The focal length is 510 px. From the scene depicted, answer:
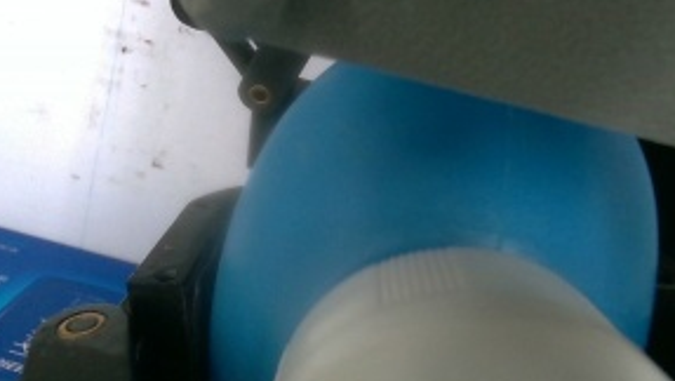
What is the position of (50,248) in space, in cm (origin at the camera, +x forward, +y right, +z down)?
(35.0, -19.8, 4.0)

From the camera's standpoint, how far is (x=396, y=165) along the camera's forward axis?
78mm

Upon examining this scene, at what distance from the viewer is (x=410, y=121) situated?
79 millimetres

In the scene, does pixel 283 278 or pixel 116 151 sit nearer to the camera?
pixel 283 278

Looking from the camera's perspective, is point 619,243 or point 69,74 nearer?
point 619,243

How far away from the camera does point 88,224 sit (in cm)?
35.7

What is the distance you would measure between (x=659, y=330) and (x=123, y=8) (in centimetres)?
32.9

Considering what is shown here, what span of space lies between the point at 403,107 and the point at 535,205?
2.5cm

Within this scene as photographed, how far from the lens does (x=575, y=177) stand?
78mm

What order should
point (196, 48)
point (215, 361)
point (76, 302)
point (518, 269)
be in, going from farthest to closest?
point (196, 48) > point (76, 302) > point (215, 361) > point (518, 269)

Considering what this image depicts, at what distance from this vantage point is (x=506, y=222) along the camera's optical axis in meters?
0.075

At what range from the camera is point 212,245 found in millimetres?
104

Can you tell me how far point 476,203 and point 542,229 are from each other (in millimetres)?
11

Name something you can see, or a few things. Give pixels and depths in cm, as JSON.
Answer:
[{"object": "white cap", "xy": [471, 368], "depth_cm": 5.3}]

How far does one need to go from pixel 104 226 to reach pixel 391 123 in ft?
1.082

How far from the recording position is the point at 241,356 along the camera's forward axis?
87 mm

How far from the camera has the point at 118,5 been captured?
318mm

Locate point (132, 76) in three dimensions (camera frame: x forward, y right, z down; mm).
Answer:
(330, -133, -74)
